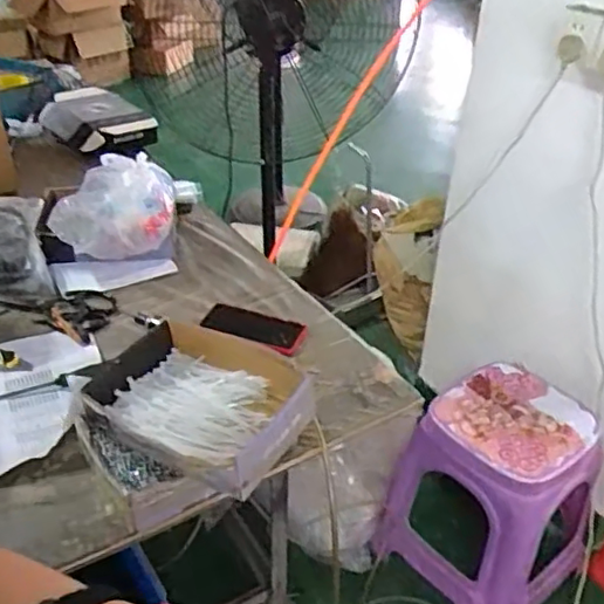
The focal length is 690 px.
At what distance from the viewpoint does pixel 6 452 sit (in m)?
0.87

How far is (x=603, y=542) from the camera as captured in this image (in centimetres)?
159.5

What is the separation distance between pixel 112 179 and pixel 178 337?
393 mm

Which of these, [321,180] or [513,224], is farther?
[321,180]

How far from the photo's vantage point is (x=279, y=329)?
1.14 m

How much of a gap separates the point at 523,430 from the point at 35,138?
1.27 metres

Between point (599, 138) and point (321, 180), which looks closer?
point (599, 138)

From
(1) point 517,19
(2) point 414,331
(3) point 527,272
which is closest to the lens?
(1) point 517,19

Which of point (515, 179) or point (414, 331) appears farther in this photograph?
point (414, 331)

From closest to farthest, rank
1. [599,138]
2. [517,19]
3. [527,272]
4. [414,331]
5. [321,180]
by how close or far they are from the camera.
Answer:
[599,138]
[517,19]
[527,272]
[414,331]
[321,180]

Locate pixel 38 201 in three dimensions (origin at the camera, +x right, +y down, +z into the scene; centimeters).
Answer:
(-51.7, -19.6, 134.8)

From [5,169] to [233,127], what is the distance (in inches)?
20.88

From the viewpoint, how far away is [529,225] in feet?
5.28

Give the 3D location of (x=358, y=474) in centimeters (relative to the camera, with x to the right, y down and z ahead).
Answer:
(13.2, 40.2, 160.7)

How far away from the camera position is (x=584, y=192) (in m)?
1.48

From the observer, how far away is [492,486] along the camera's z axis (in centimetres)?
132.8

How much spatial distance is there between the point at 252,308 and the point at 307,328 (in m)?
0.11

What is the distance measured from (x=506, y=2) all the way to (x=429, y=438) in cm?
93.0

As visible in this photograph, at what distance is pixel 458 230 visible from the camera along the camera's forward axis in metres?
1.70

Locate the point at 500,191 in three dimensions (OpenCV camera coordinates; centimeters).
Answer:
(44.4, -24.7, 158.0)

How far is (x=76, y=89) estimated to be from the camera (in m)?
1.79

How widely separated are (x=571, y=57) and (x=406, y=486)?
0.91 meters

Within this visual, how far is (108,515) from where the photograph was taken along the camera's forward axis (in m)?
0.82
